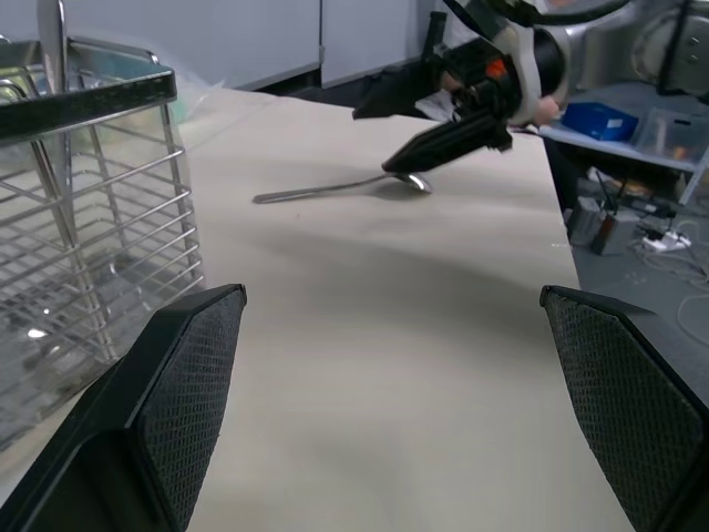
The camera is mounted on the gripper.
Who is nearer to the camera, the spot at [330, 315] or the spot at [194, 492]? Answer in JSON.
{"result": "spot at [194, 492]"}
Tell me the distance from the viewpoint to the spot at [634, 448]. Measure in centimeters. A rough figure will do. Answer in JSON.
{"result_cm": 7}
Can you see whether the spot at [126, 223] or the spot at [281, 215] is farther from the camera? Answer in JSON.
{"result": "spot at [281, 215]"}
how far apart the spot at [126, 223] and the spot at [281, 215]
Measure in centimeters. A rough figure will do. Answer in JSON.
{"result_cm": 18}
